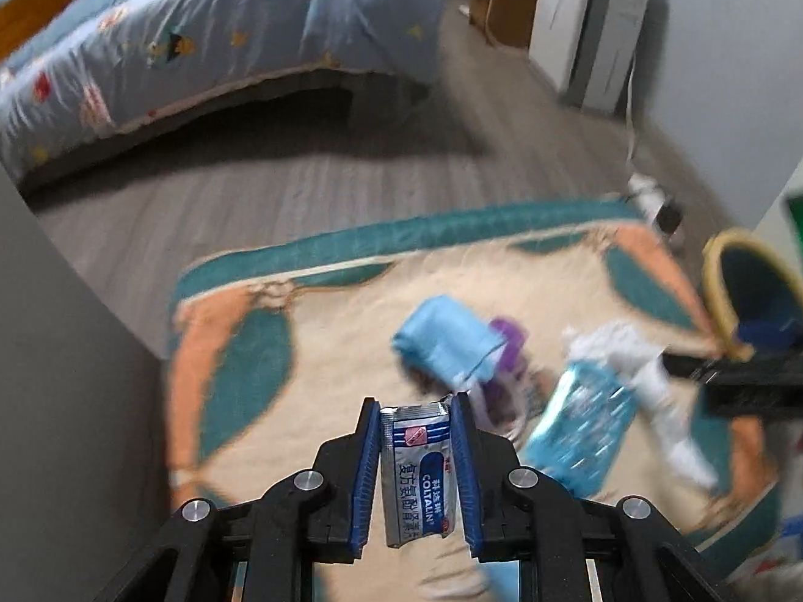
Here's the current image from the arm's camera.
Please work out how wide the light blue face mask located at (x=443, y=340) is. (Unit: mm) around 73 mm
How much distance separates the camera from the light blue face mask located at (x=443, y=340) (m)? around 0.264 m
